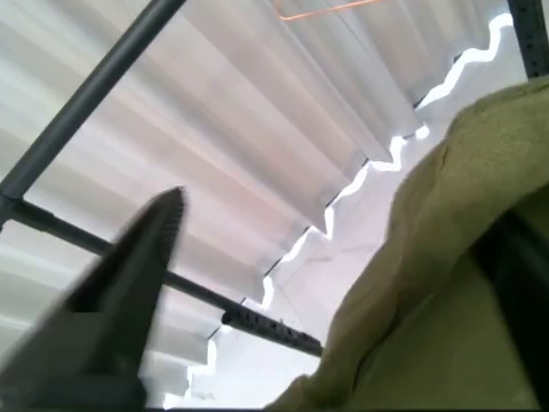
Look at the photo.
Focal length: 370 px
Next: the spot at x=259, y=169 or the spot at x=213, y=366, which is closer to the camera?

spot at x=259, y=169

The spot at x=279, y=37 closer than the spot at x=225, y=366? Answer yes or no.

Yes.

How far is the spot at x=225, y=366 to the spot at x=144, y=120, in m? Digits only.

1.06

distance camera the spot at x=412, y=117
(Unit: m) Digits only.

1.44

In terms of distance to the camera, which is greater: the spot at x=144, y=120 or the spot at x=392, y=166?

spot at x=392, y=166

